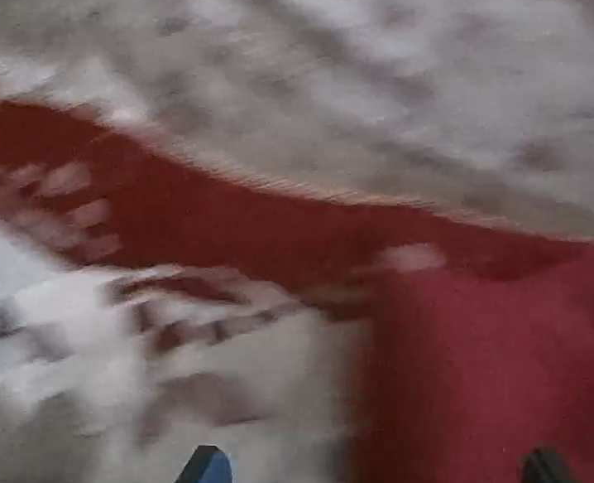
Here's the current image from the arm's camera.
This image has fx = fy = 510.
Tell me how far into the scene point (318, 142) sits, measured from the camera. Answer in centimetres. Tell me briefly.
37.5 centimetres or so.
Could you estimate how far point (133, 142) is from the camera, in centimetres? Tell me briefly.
38.1 centimetres.
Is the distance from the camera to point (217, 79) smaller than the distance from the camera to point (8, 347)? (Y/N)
N.
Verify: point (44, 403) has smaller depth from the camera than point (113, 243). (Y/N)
Y.
